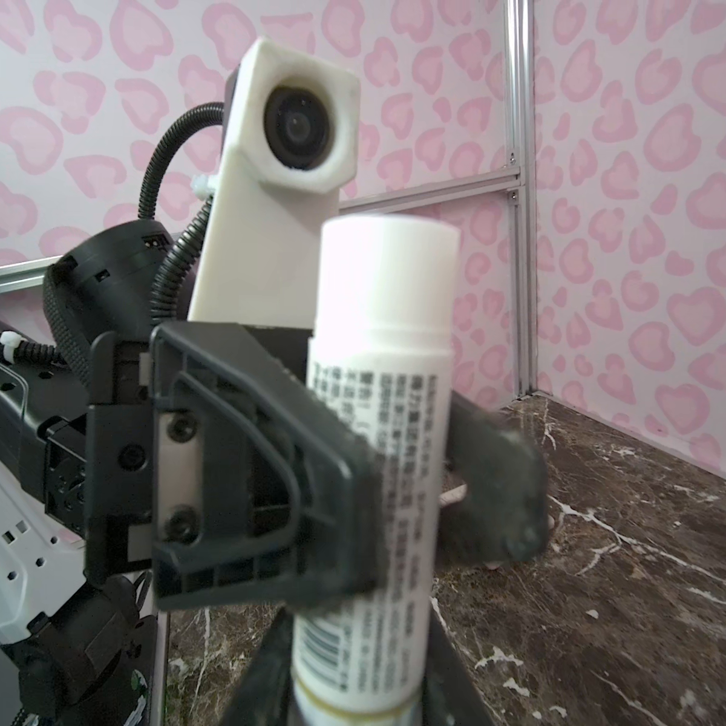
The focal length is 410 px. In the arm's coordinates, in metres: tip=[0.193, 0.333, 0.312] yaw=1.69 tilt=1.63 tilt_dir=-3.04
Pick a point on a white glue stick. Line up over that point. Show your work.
White glue stick: at (380, 377)
Going straight down, the gripper lands at: (346, 596)
Error right in the image ~ 0.016 m
Error up in the image ~ -0.011 m (measured in the arm's xy plane; from this camera angle, the point appears above the landing spot)
Image right, in the arm's axes = (cos(yaw), sin(yaw)) = (cos(1.69), sin(1.69)) = (-0.119, 0.993)
Image up, in the arm's axes = (-sin(yaw), cos(yaw)) = (-0.993, -0.119)
Move = error right * image right + error up * image up = 0.016 * (-0.119, 0.993) + (-0.011) * (-0.993, -0.119) = (0.009, 0.017) m
Goal = tip + move = (0.193, 0.333) + (0.009, 0.017) = (0.202, 0.350) m
Length of the move = sqrt(0.009**2 + 0.017**2) = 0.019 m
Lined up before the move (within 0.02 m)? 0.019 < 0.02, so yes
